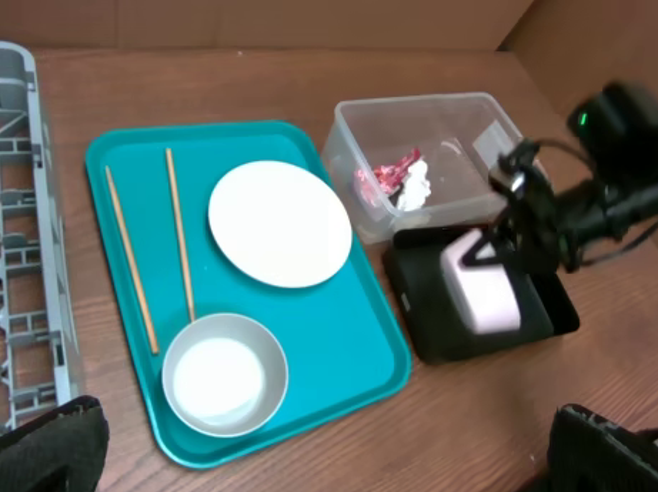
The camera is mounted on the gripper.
For the bowl at <224, 361> to be deleted by the crop, which half of the frame should be trimmed off, right or left?
Answer:
left
What sign is the bowl at <224, 361>'s horizontal offset from centre if rightward counts as positive, positive or negative?
Answer:
negative
